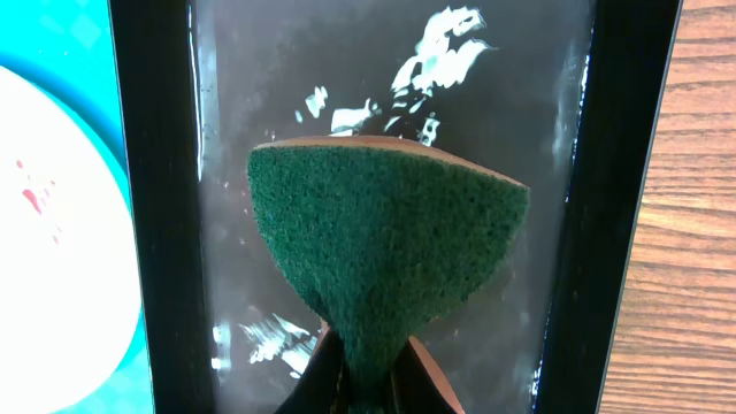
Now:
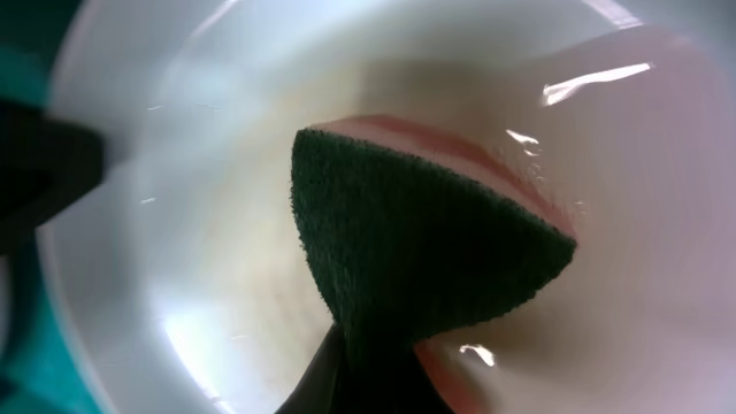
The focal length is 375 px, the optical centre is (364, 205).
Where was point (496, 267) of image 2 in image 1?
moved
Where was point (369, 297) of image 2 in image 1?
moved
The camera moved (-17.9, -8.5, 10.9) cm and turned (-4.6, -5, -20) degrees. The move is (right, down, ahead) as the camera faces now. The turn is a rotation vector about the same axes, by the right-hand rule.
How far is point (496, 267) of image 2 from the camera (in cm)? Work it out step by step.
In image 1: it moved, so can't triangulate
Estimated depth ~ 7.2 cm
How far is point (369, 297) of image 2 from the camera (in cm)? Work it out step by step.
In image 1: it moved, so can't triangulate
Estimated depth ~ 7.0 cm
